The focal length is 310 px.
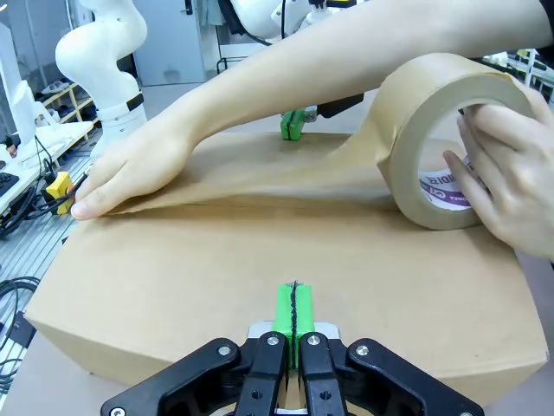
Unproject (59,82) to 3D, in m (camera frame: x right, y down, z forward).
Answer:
(-2.124, -1.293, 2.310)

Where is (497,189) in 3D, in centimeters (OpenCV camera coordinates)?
(13.5, -1.6, 16.0)

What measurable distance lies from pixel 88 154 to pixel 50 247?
41.4 centimetres

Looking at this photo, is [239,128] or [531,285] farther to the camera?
[239,128]

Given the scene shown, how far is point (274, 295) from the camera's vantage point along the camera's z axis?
0.165 m

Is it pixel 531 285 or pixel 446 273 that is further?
pixel 531 285

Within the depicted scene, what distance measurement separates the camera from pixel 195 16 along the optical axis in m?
3.036

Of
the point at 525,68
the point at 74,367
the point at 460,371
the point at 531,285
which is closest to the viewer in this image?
the point at 460,371

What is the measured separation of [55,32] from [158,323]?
11.777 ft

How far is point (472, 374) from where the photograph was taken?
122 millimetres

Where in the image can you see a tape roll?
(441, 139)

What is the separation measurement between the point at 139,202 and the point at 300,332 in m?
0.189

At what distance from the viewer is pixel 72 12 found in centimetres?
225.3

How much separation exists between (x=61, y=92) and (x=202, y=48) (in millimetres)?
1768

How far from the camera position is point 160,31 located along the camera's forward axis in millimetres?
3180

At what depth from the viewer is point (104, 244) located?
0.201 m

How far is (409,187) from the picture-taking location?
182 mm

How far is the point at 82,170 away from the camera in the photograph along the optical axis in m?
0.788

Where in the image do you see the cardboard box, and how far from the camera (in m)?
[286,260], 0.182 m
